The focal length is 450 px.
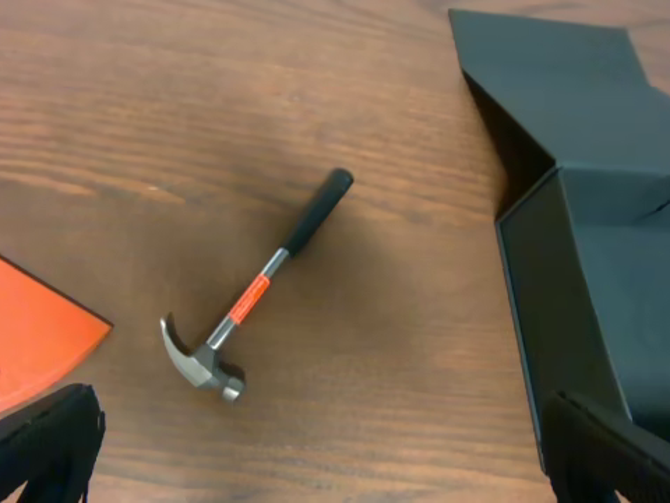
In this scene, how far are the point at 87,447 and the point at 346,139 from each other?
1.025 feet

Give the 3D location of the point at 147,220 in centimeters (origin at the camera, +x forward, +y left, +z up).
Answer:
(30.9, 13.0, 2.2)

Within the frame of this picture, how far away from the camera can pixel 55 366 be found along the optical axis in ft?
0.835

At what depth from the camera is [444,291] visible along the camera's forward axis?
1.074 feet

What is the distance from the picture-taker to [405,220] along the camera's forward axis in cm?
34.6

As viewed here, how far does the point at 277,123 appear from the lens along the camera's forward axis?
36.2 cm

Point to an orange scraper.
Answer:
(6, 322)

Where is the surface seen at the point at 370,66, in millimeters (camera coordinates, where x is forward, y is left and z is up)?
(404, -31, 165)

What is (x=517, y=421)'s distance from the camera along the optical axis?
0.979 feet

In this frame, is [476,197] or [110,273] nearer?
[110,273]

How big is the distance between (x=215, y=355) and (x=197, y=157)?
152 millimetres

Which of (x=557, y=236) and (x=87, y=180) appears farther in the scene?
(x=87, y=180)

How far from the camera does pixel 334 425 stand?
0.277m

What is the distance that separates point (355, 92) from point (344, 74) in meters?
0.021

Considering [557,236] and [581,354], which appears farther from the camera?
[557,236]

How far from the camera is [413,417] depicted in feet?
0.944

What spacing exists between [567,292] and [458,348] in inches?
3.09

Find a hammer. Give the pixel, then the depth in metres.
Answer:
(264,285), 0.293 metres

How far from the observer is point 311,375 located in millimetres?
287
